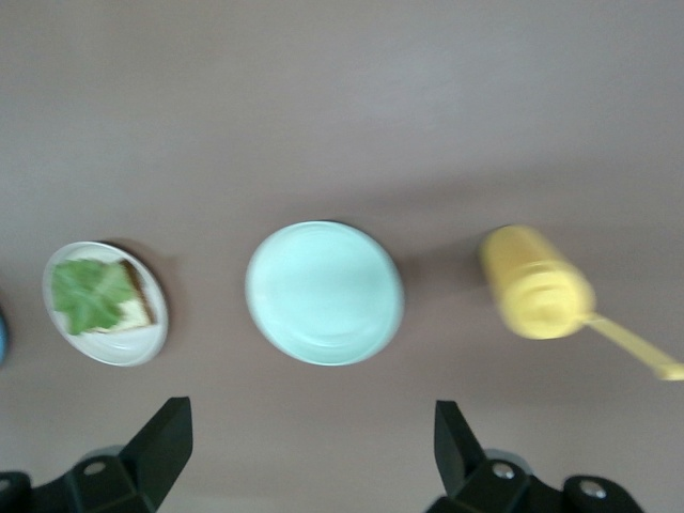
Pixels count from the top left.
Query: Compute the x-y correction (tool frame, no approach) needed to point the gripper at the yellow squeeze bottle. In inches, please. Positive means left and up.
Result: -6.8, 0.3
Query: Estimate how much forward motion is left before the fingertips draw level with the yellow squeeze bottle. In inches, please.
Result: 6.5
Query: Please report the distance between the fingertips and the mint green plate located at (x=324, y=291). In inches, please.
Result: 15.2
